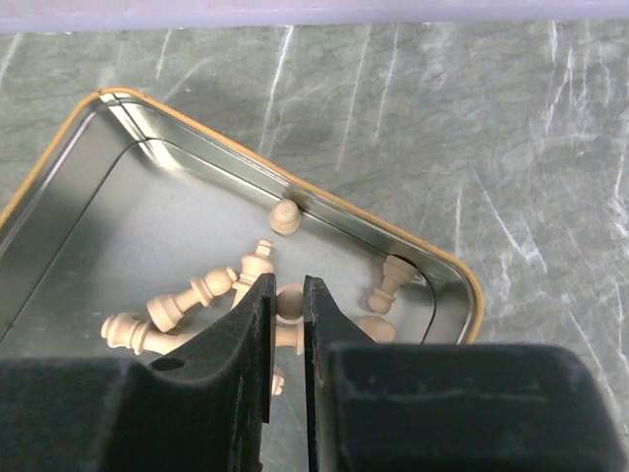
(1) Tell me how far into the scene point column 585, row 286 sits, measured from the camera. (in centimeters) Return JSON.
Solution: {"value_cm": 23.4}
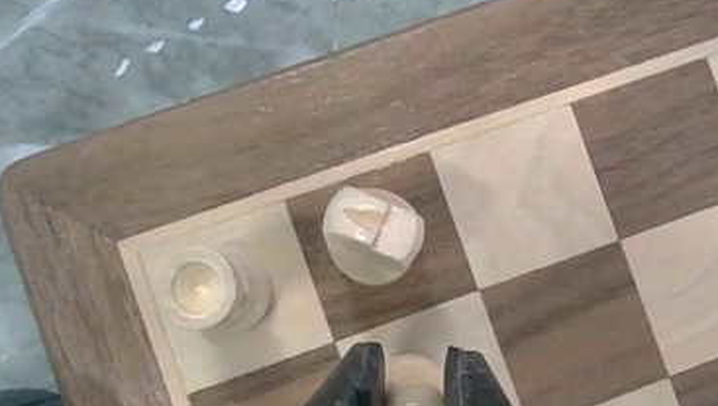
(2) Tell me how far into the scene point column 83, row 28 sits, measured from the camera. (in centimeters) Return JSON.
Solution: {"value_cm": 20.5}
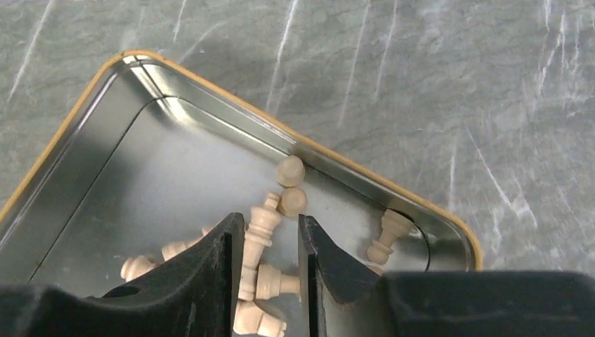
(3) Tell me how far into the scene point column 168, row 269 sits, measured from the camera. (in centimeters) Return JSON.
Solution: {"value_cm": 9.1}
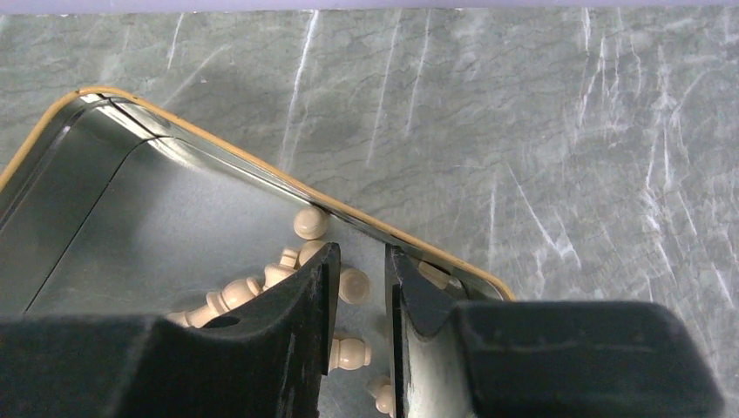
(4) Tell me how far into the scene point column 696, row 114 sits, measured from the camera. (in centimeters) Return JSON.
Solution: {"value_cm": 22.7}
